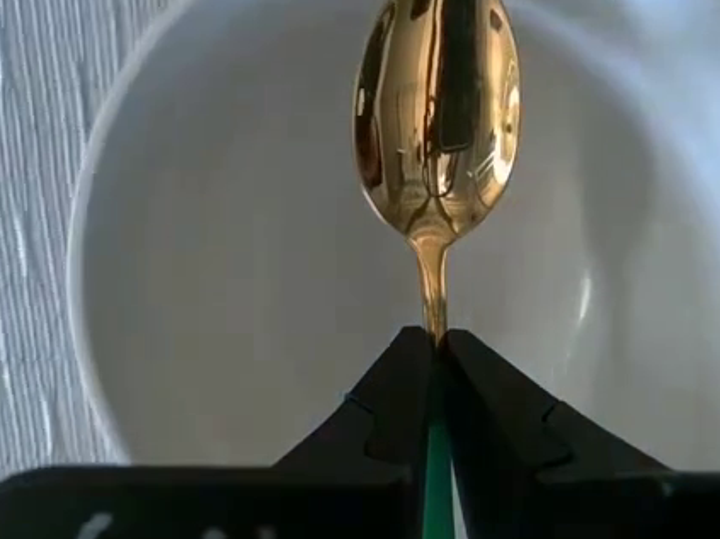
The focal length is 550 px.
[INFO] camera-to-gold spoon at [438, 90] distance: 101 millimetres
[INFO] the gold spoon at [438, 90] distance from the white bowl at [201, 293]: 101 millimetres
[INFO] pixel [28, 269] distance to camera: 167 millimetres
[INFO] range to the white bowl at [201, 293]: 169 millimetres
[INFO] pixel [554, 317] depth estimate: 171 millimetres
